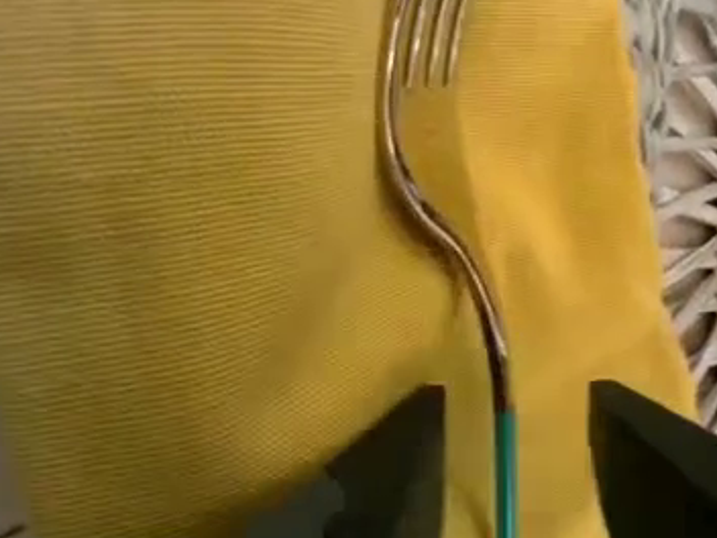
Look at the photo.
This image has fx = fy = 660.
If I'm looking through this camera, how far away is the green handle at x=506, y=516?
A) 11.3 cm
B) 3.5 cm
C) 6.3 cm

A

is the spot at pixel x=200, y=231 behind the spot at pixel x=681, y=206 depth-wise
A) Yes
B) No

B

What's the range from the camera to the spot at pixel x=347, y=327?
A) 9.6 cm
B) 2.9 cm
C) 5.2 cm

A

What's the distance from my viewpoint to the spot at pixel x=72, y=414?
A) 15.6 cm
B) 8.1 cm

B

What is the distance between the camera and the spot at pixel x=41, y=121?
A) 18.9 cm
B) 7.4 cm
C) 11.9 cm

B

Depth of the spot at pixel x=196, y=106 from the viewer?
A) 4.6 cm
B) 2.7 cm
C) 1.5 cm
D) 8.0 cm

D

